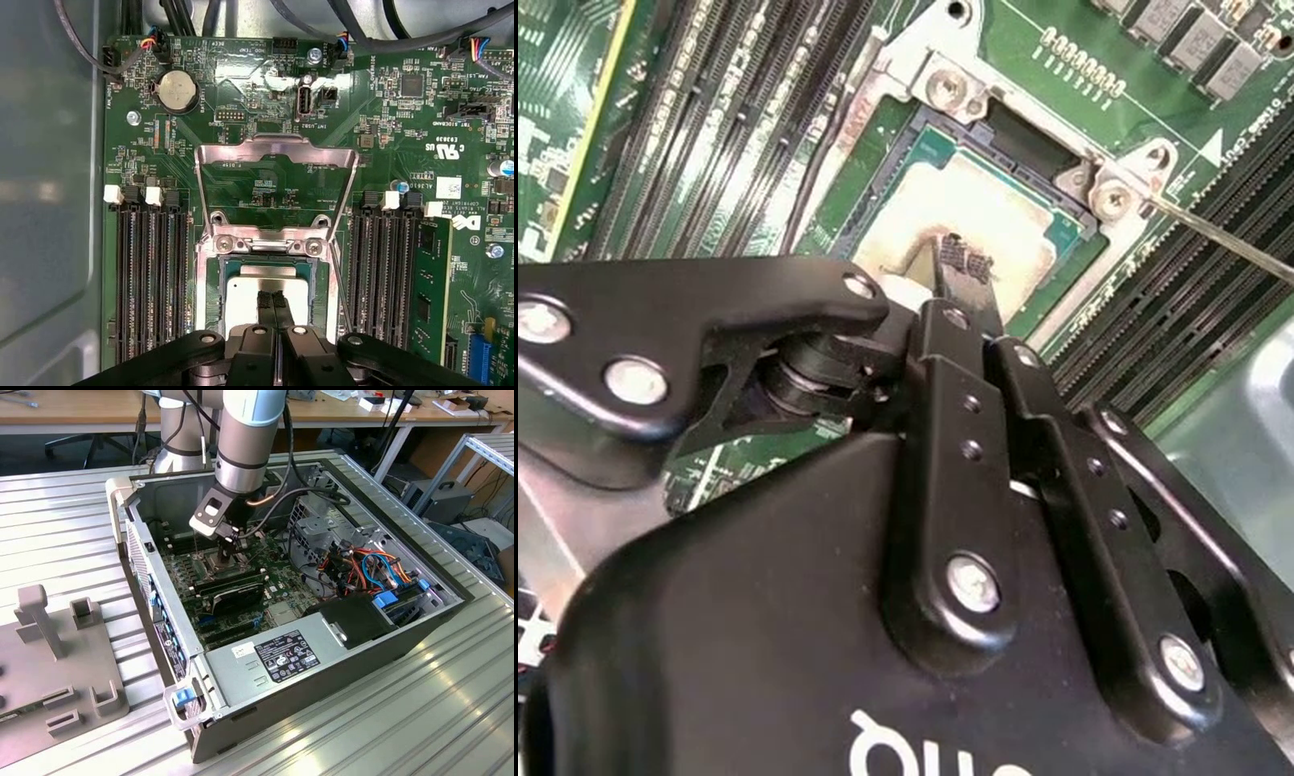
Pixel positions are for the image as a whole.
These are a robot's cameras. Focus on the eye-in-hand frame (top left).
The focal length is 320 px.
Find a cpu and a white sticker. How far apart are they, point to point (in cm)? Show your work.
Cpu: at (241, 299), depth: about 16.2 cm
White sticker: at (451, 186), depth: about 16.9 cm
Difference in the image plane: about 12.6 cm
Depth difference = 16.9 - 16.2 = 0.7 cm
Distance = sqrt(difference in the image plane^2 + depth difference^2) = sqrt(12.6^2 + 0.7^2) = 12.6 cm
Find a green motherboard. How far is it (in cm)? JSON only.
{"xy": [386, 120], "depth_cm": 16.8}
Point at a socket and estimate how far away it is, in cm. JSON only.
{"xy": [224, 287], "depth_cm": 16.7}
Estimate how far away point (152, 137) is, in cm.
17.1
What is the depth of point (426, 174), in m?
0.169
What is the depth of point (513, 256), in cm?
17.0
